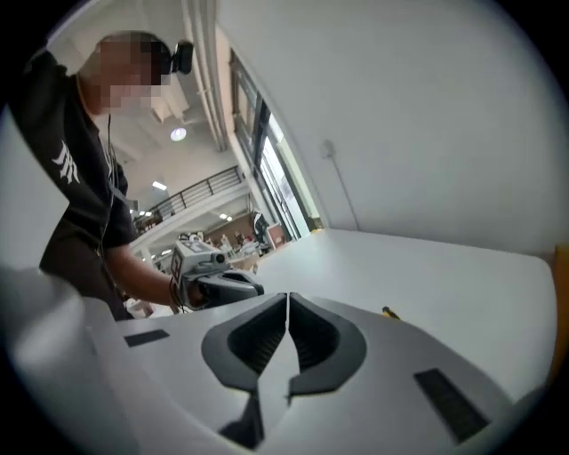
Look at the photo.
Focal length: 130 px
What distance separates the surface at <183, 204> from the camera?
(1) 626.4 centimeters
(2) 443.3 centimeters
2

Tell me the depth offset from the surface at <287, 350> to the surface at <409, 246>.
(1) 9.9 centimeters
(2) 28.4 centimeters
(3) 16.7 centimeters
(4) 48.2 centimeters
1

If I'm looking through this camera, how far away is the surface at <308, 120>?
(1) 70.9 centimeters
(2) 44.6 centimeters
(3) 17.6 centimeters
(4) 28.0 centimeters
1

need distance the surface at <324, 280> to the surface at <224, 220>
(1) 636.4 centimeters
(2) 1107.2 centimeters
1

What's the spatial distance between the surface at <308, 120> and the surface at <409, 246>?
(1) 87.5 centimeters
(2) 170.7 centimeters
1

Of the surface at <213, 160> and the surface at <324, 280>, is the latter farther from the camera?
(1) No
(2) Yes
1

